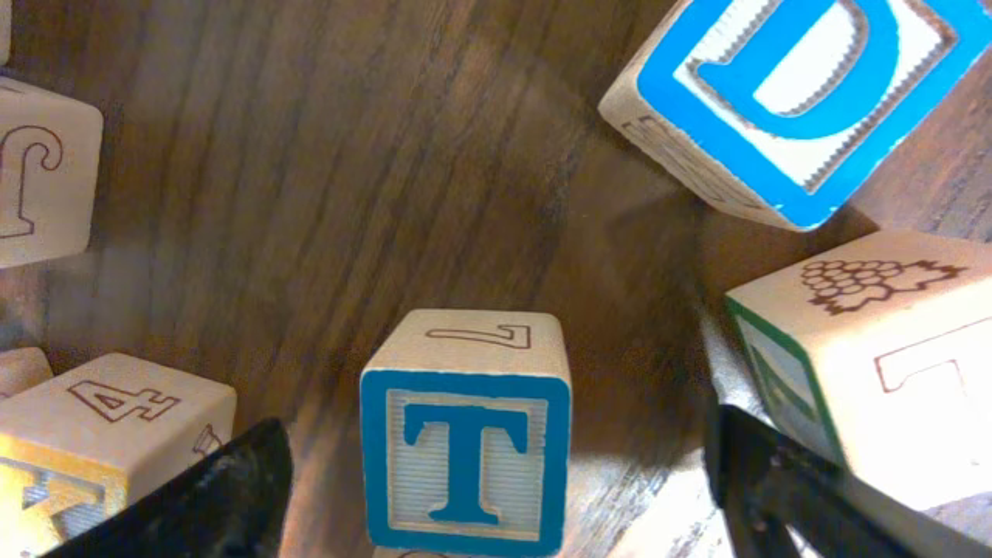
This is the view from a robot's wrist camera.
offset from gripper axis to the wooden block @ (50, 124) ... left by 7.7 cm, up by 5.9 cm
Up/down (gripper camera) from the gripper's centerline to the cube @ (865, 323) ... up
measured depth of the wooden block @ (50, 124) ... 8.7 cm
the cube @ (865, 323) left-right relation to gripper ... right
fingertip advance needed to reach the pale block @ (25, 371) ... 1.4 cm
